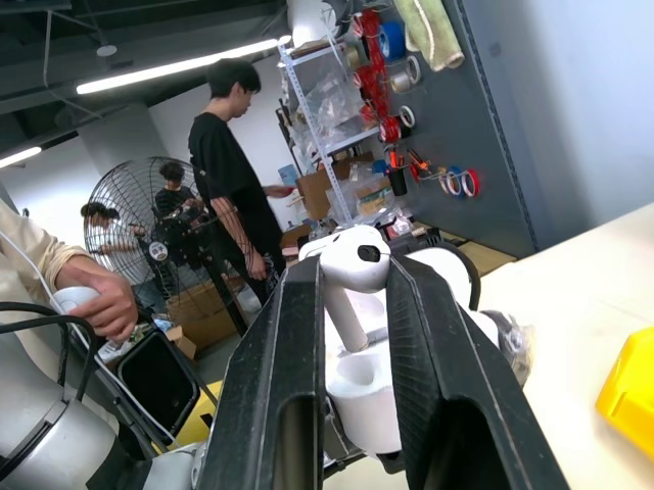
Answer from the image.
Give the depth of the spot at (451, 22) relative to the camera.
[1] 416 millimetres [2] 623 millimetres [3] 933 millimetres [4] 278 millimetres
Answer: [3] 933 millimetres
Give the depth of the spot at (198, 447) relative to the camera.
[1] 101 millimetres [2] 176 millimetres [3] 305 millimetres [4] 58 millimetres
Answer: [3] 305 millimetres
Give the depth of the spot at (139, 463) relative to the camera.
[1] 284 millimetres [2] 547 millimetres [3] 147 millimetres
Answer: [1] 284 millimetres
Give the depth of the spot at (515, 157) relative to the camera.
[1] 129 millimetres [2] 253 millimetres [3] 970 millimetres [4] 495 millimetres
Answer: [3] 970 millimetres
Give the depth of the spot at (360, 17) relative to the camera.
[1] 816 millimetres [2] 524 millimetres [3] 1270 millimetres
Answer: [3] 1270 millimetres
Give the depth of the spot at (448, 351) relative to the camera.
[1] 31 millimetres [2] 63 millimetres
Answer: [2] 63 millimetres
